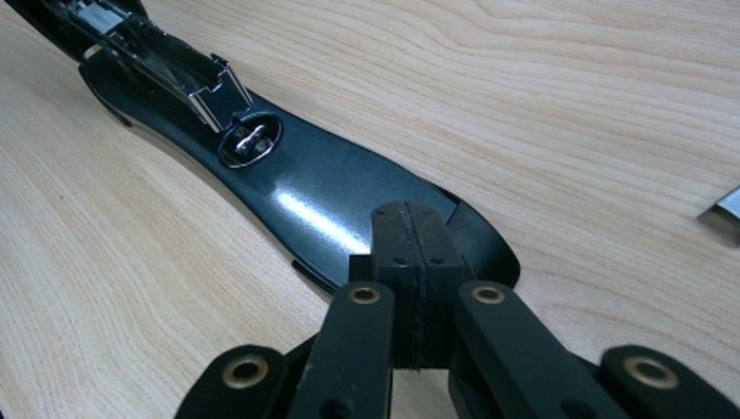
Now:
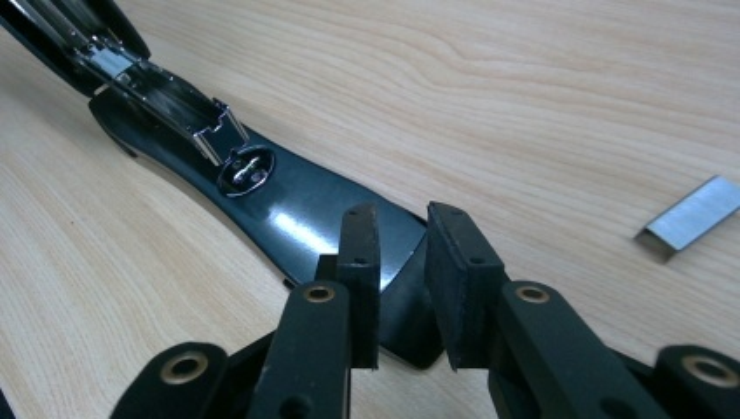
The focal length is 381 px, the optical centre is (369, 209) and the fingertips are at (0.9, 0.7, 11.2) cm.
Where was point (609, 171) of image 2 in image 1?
[666, 142]
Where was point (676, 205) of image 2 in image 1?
out of view
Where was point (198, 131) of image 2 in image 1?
[194, 91]
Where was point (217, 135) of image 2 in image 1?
[216, 96]
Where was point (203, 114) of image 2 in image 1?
[202, 76]
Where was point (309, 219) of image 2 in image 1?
[321, 193]
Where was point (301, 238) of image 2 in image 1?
[312, 214]
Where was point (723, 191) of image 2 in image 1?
out of view
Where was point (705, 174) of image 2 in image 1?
out of view
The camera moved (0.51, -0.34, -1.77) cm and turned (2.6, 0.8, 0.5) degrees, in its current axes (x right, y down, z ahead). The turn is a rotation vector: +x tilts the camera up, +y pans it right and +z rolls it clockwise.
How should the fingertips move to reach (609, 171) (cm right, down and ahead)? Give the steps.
In image 1: (666, 142)
Lens distortion: small
Corrected for the turn = (666, 142) rotated by (-2.6, -0.8, -0.5) degrees = (655, 158)
Shift in x = 655 − 609 = 46 px
Pixels from centre = 655 − 369 = 286 px
Depth = (focal length × move right − pixels from centre × move ahead) ÷ shift = (381 × 0.51 − 286 × (-1.77)) ÷ 46 = (194.31 − (-506.22)) ÷ 46 = 700.53 ÷ 46 = 15.2 cm
Right of the camera = (x − centre x) × depth ÷ focal length = (609 − 369) × 15.2 ÷ 381 = 9.6 cm
Down from the camera = (y − centre y) × depth ÷ focal length = (171 − 209) × 15.2 ÷ 381 = -1.5 cm
From the fingertips = (right, down, depth) − fingertips = (9.6, -1.5, 15.2) − (0.9, 0.7, 11.2) = (8.7, -2.2, 4.0) cm
Would the fingertips close on that exact spot? no
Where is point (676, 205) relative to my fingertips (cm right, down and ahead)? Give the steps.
In image 1: out of view, so can't triangulate
Depth by eye ≈ 13.0 cm
Right of the camera = (x − centre x) × depth ÷ focal length = (676 − 369) × 13.0 ÷ 381 = 10.5 cm
Down from the camera = (y − centre y) × depth ÷ focal length = (205 − 209) × 13.0 ÷ 381 = -0.1 cm
From the fingertips = (right, down, depth) − fingertips = (10.5, -0.1, 13.0) − (0.9, 0.7, 11.2) = (9.6, -0.8, 1.8) cm
Would the fingertips close on that exact spot? no
